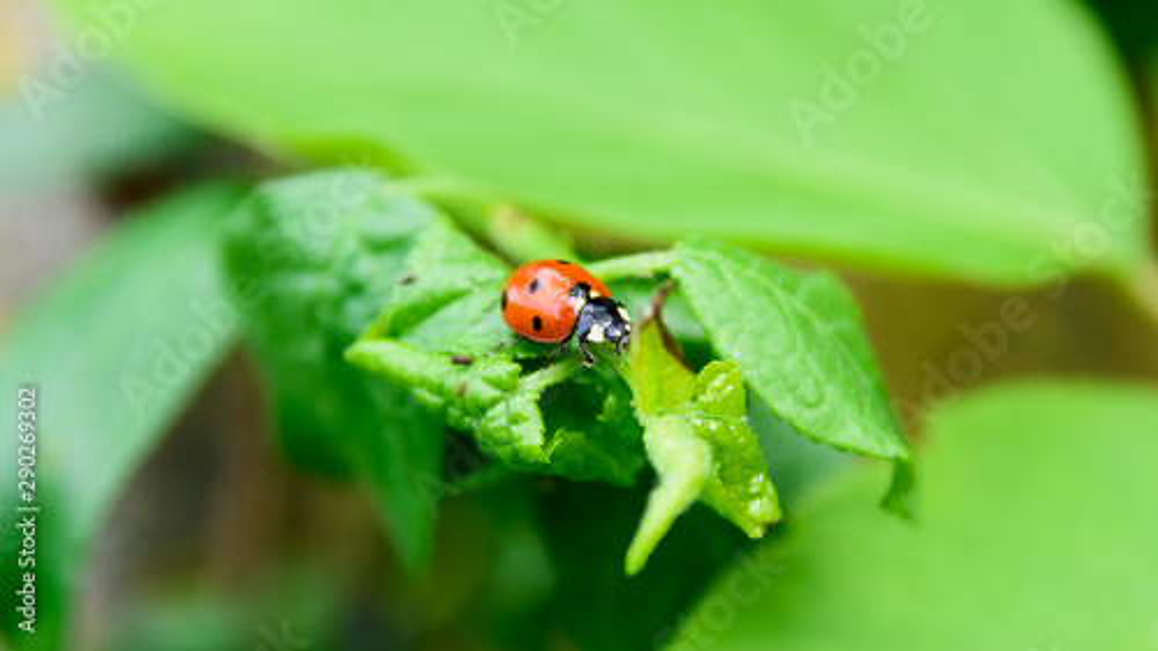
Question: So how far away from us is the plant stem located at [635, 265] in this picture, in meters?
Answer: Maybe 0.095 meters.

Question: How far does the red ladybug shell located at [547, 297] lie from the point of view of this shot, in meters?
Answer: Roughly 0.092 meters.

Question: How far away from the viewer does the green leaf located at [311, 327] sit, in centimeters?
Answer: 10.6 centimeters, roughly.

